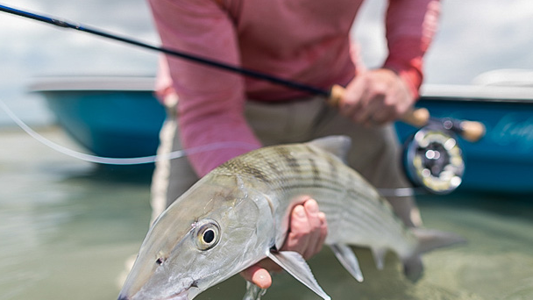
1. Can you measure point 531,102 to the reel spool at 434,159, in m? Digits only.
0.386
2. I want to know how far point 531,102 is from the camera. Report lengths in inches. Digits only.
44.5
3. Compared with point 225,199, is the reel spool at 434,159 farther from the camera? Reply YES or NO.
YES
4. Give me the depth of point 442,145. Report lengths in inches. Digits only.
34.2
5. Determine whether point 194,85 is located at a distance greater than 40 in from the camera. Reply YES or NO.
NO
